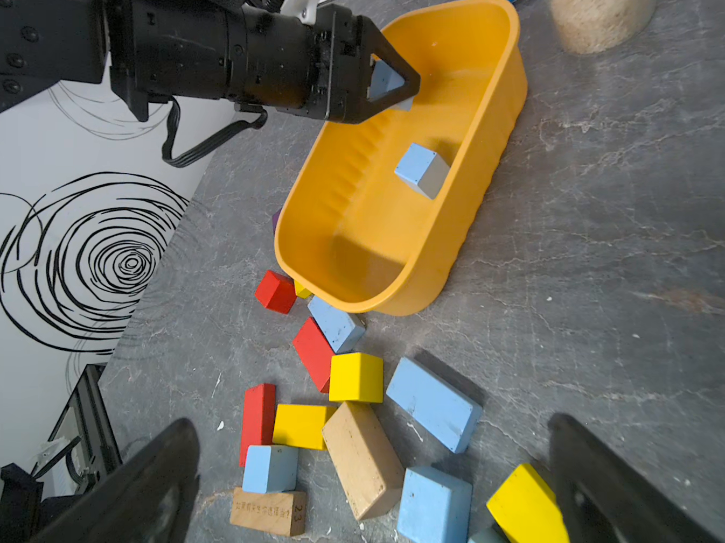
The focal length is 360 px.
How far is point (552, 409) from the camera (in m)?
0.206
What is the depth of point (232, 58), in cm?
21.6
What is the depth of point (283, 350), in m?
0.362
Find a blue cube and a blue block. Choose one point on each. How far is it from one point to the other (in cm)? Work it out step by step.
Blue cube: pixel (270, 474), depth ≈ 27.7 cm
Blue block: pixel (442, 409), depth ≈ 22.9 cm
Offset in the image plane ≈ 14.1 cm
Depth offset = 27.7 − 22.9 = 4.8 cm
Total distance = √(offset in the image plane² + depth offset²) = √(14.1² + 4.8²) = 14.9 cm
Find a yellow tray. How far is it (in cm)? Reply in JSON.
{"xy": [370, 241], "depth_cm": 33.9}
